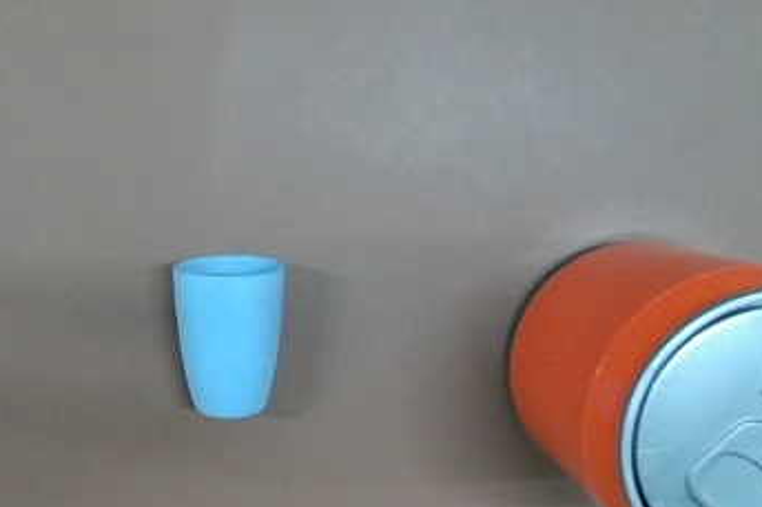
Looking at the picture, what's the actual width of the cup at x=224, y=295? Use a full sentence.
To fit around the cup at x=224, y=295, the fingers should spread 70 millimetres.
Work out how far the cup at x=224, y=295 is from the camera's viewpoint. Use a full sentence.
The cup at x=224, y=295 has a depth from the camera of 580 millimetres.
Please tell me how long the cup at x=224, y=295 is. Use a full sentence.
The longest visible dimension of the cup at x=224, y=295 is 121 millimetres.
